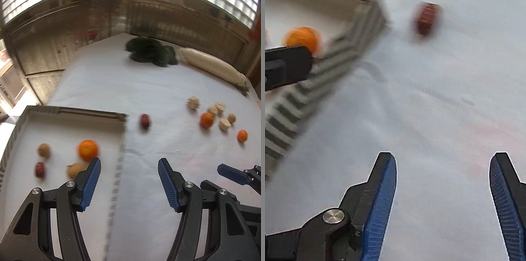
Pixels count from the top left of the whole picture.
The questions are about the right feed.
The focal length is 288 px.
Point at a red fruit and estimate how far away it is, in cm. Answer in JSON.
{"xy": [428, 18], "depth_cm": 22.0}
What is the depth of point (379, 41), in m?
0.234
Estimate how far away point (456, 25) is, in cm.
22.8
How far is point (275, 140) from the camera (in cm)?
17.6
